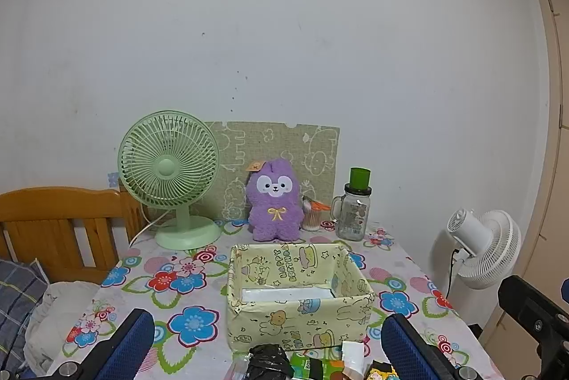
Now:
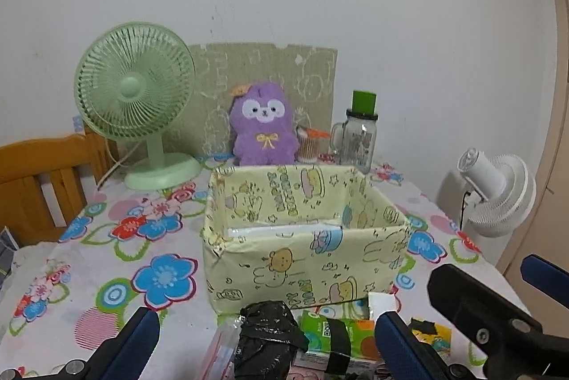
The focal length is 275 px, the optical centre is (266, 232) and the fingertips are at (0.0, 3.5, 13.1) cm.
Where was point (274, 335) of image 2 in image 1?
[271, 365]
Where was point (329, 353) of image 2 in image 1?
[307, 379]
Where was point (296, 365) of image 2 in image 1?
out of view
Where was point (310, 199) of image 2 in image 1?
[306, 269]
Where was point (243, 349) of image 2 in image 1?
[250, 373]
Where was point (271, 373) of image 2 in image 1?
out of view
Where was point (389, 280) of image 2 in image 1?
[359, 332]
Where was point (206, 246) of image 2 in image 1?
[229, 306]
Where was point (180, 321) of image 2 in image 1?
[206, 355]
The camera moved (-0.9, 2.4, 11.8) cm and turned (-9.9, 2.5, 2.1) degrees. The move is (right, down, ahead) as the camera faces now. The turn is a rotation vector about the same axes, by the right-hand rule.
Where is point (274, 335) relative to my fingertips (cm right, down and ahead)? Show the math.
Match in image 1: (271, 365)
Lens distortion: too large to triangulate
Estimated depth: about 20.4 cm
Right of the camera: about 0.6 cm
Down from the camera: about 8.0 cm
Offset = (right, down, depth) - fingertips = (0.6, 8.0, 20.4) - (0.0, 3.5, 13.1) = (0.6, 4.5, 7.3) cm
If I closed now, would that point be between the fingertips? no
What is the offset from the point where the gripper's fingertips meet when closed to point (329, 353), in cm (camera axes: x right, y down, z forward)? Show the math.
Match in image 1: (307, 379)
Lens distortion: too large to triangulate
Estimated depth: about 20.3 cm
Right of the camera: about 5.1 cm
Down from the camera: about 9.7 cm
Offset = (right, down, depth) - fingertips = (5.1, 9.7, 20.3) - (0.0, 3.5, 13.1) = (5.1, 6.2, 7.2) cm
If I closed now, would that point be between the fingertips? no
